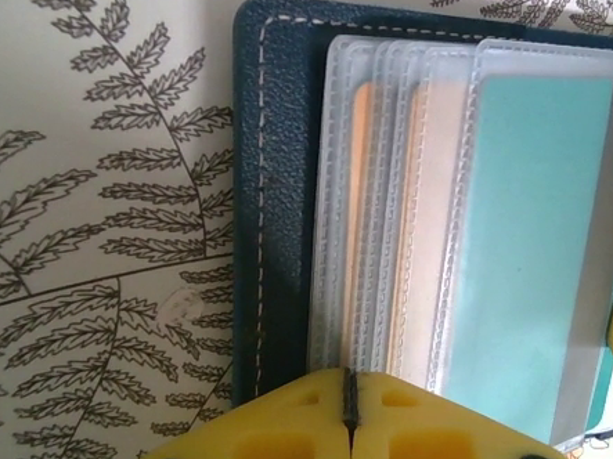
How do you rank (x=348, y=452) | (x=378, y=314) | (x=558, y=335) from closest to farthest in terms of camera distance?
(x=348, y=452)
(x=378, y=314)
(x=558, y=335)

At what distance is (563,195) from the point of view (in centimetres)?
10.4

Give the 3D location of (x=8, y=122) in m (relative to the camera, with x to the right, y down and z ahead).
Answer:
(-0.037, -0.014, 0.069)

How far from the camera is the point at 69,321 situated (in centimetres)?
7.9

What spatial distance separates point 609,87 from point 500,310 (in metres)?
0.051

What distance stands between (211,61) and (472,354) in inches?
2.86

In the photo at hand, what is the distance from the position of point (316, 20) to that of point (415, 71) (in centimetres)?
1.7

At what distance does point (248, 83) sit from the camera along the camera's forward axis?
0.253 ft

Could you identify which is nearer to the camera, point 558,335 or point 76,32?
point 76,32

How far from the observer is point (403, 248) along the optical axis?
90 mm

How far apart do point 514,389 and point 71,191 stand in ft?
0.311

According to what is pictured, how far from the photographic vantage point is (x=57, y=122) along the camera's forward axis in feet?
0.235

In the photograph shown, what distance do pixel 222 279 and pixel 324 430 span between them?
29 millimetres

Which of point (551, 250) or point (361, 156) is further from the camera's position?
point (551, 250)

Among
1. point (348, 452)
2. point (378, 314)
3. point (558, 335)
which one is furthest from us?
point (558, 335)

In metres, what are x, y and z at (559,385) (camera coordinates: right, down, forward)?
(0.058, 0.036, 0.122)

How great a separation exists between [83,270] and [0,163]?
1.8 centimetres

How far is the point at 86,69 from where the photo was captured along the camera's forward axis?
0.072 m

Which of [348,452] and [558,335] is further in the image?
[558,335]

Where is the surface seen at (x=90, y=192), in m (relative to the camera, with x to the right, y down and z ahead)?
(-0.030, -0.005, 0.076)

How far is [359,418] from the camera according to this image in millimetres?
74

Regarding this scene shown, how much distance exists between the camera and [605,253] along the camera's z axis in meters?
0.116

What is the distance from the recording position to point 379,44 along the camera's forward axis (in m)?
0.079
